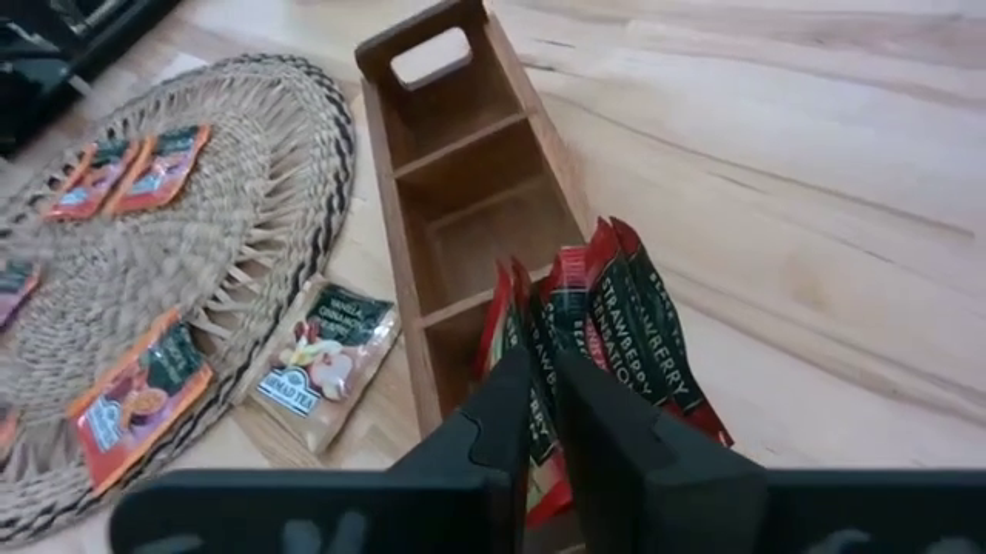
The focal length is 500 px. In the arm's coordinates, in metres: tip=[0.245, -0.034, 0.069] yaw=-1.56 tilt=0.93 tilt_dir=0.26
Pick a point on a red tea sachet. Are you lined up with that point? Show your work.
Red tea sachet: at (142, 394)
Going straight down, the gripper lands at: (600, 445)
Offset right in the image ≈ -0.225 m
Offset up in the image ≈ 0.036 m
Image right, in the arm's axes = (cos(yaw), sin(yaw)) = (cos(-1.56), sin(-1.56)) = (0.011, -1.000)
Image up, in the arm's axes = (-sin(yaw), cos(yaw)) = (1.000, 0.011)
Move = offset right × image right + offset up × image up = -0.225 × (0.011, -1.000) + 0.036 × (1.000, 0.011) = (0.034, 0.225) m
Target = tip + move = (0.245, -0.034) + (0.034, 0.225) = (0.279, 0.191) m
Length of the move = √(0.034² + 0.225²) = 0.228 m
Lined up (within 0.02 m)? 0.228 ≥ 0.02, so no
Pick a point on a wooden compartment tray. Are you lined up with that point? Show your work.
Wooden compartment tray: at (481, 186)
Going straight down, the gripper lands at: (600, 445)
Offset right in the image ≈ -0.041 m
Offset up in the image ≈ 0.116 m
Image right, in the arm's axes = (cos(yaw), sin(yaw)) = (cos(-1.56), sin(-1.56)) = (0.011, -1.000)
Image up, in the arm's axes = (-sin(yaw), cos(yaw)) = (1.000, 0.011)
Move = offset right × image right + offset up × image up = -0.041 × (0.011, -1.000) + 0.116 × (1.000, 0.011) = (0.116, 0.042) m
Target = tip + move = (0.245, -0.034) + (0.116, 0.042) = (0.361, 0.008) m
Length of the move = √(0.116² + 0.042²) = 0.123 m
Lined up (within 0.02 m)? 0.123 ≥ 0.02, so no
